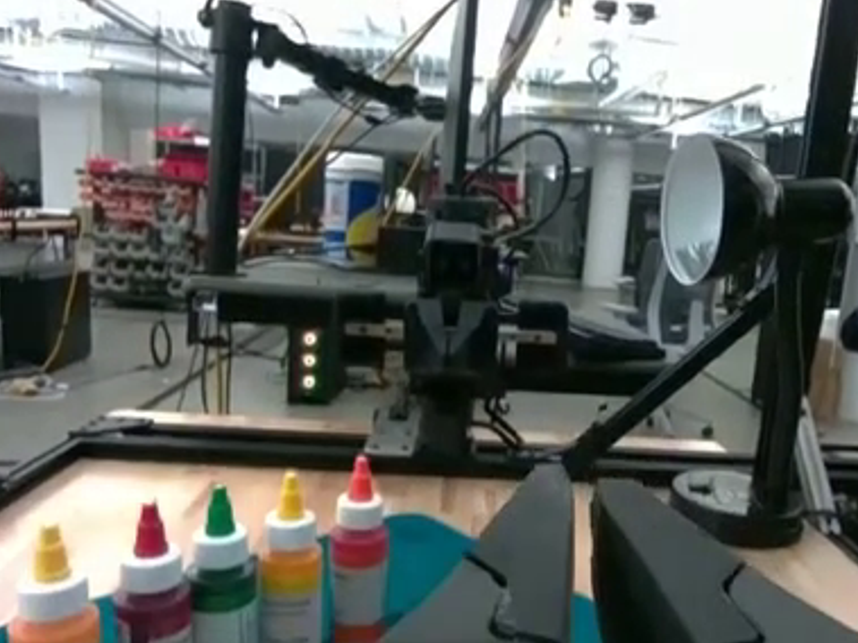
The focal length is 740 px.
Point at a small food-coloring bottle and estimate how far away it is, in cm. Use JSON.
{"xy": [150, 601], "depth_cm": 35.1}
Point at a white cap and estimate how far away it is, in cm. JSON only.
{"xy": [50, 601], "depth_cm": 31.7}
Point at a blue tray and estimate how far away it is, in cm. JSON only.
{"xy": [429, 544], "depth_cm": 51.4}
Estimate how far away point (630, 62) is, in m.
4.506
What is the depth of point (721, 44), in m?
4.459
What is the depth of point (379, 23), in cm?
423.7
